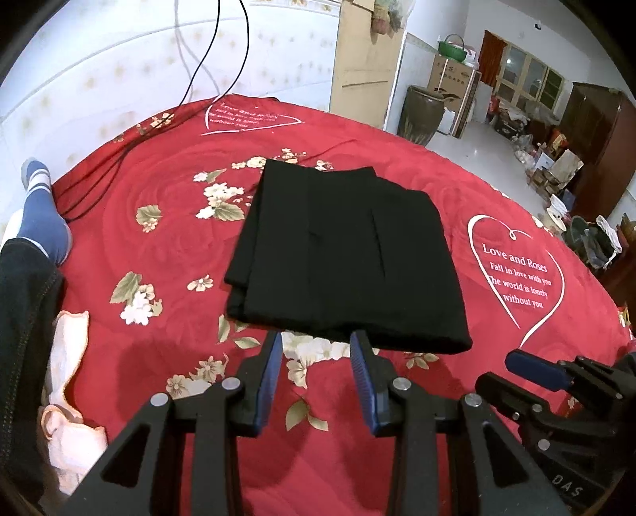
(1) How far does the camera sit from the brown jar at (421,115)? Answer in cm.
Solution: 146.3cm
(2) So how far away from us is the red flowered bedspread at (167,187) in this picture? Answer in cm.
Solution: 28.3cm
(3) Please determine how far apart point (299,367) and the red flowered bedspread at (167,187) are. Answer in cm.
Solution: 29.3cm
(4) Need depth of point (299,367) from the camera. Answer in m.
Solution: 0.179m
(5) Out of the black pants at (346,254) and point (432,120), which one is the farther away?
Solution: point (432,120)
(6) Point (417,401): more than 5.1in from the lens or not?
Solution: no
